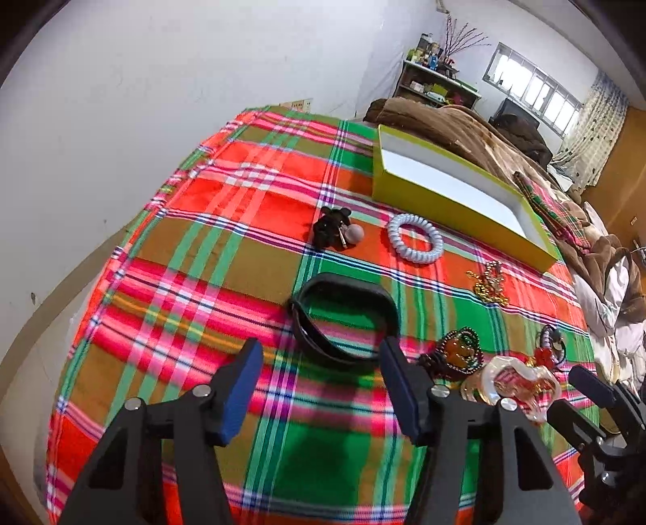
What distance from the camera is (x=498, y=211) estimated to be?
29.6 centimetres

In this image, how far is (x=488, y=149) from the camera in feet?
1.811

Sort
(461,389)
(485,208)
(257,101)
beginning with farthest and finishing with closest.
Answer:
1. (257,101)
2. (485,208)
3. (461,389)

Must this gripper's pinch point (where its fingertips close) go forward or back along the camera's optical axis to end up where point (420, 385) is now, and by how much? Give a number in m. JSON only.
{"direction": "back", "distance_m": 0.053}

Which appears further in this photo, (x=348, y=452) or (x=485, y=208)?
(x=485, y=208)

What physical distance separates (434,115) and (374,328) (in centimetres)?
56.3

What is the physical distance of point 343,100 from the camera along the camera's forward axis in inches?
50.00

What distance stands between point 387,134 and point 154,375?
0.364 metres

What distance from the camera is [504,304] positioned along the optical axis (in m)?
0.186

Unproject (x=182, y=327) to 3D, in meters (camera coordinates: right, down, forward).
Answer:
(-0.077, 0.028, 0.123)

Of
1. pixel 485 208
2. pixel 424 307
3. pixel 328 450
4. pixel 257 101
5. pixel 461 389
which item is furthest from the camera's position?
pixel 257 101

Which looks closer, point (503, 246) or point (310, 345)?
point (310, 345)

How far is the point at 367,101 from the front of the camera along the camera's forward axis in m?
1.499

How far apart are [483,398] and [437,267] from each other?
0.116m

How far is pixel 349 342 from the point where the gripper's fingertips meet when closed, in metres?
0.021

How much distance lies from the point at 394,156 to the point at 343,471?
34.9 centimetres

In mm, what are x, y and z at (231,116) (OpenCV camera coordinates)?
(-330, -612, 750)

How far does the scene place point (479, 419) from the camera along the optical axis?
2.33 inches

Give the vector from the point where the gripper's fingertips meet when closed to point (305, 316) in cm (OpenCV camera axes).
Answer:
(-0.7, -1.5, -0.3)

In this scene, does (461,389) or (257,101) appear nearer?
(461,389)

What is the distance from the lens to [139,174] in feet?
1.916

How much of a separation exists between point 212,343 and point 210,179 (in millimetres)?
148

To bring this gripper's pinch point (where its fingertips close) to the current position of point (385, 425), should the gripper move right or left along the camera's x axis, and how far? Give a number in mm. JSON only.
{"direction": "right", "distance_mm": 36}

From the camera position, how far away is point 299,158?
0.797 feet

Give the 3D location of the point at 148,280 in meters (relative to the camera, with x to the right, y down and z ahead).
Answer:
(-0.109, 0.001, 0.132)

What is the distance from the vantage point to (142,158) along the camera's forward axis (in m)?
0.559

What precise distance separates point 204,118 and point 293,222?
0.793 metres
